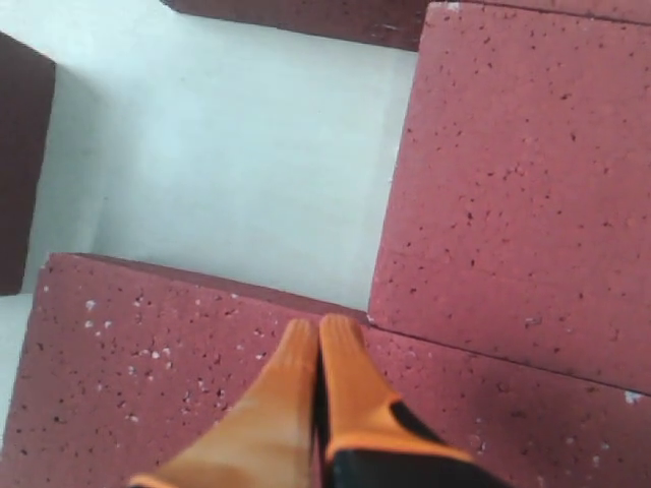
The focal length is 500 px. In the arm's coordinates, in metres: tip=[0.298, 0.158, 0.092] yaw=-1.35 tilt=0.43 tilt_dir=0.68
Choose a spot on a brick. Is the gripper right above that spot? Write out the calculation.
Brick: pixel (153, 376)
Where the gripper would land: (364, 298)
Gap right in the image ~ -0.073 m
Gap up in the image ~ -0.025 m
Image right, in the arm's axes = (cos(yaw), sin(yaw)) = (cos(-1.35), sin(-1.35)) = (0.219, -0.976)
Image up, in the arm's axes = (-sin(yaw), cos(yaw)) = (0.976, 0.219)
Move = gap right * image right + gap up * image up = -0.073 * (0.219, -0.976) + (-0.025) * (0.976, 0.219) = (-0.040, 0.066) m
Goal = tip + move = (0.298, 0.158) + (-0.040, 0.066) = (0.258, 0.224) m
Distance to move = sqrt((-0.040)**2 + 0.066**2) = 0.077 m
Lined up (within 0.02 m)? 0.077 >= 0.02, so no
